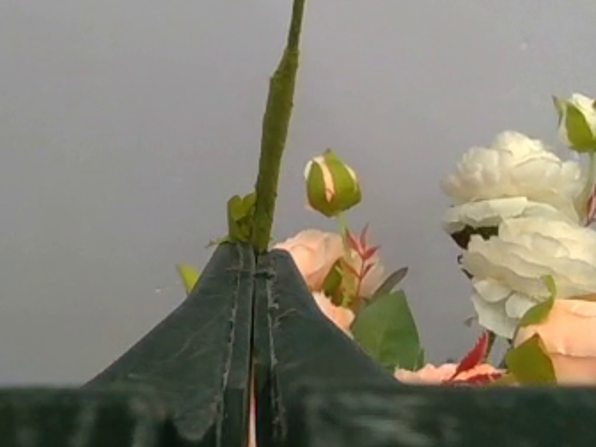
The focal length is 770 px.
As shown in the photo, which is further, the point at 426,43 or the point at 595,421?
the point at 426,43

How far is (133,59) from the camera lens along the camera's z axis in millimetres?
619

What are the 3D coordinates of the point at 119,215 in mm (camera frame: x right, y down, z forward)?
(-154, -7, 657)

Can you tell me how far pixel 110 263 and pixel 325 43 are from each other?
0.888 feet

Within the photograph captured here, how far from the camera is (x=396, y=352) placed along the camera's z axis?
0.35 meters

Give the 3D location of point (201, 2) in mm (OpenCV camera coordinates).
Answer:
(-76, -173, 590)

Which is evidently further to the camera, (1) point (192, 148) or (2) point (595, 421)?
(1) point (192, 148)

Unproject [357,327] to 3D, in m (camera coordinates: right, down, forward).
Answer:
(0.027, 0.048, 0.360)

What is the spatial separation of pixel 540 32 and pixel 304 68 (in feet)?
0.56

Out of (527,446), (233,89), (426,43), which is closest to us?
(527,446)

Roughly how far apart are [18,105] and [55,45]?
0.222 ft

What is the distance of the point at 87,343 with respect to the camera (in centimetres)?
69.8

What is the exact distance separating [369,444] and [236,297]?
0.08 meters

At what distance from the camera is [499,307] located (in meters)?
0.34

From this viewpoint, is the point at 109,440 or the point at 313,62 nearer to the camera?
the point at 109,440

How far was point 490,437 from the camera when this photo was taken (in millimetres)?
34

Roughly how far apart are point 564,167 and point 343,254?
4.62 inches

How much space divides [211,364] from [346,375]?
0.01 m

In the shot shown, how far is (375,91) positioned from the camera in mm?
566

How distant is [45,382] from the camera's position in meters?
0.72

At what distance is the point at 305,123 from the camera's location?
23.11 inches

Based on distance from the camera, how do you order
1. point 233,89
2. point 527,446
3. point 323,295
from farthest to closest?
point 233,89, point 323,295, point 527,446

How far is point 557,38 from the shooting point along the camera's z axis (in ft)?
1.70
